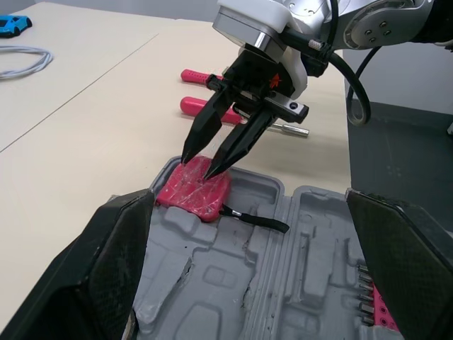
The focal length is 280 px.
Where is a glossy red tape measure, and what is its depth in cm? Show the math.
Pixel: (195, 193)
Edges: (171, 175), (225, 200)
Apparent size = sqrt((225 - 171)**2 + (200 - 175)**2) = 60 px
Actual size ~ 5.7 cm
Depth = focal length * actual size / apparent size = 280 * 5.7 / 60 = 26.6 cm
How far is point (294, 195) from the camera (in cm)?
25.5
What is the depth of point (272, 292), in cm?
19.0
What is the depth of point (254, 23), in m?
0.168
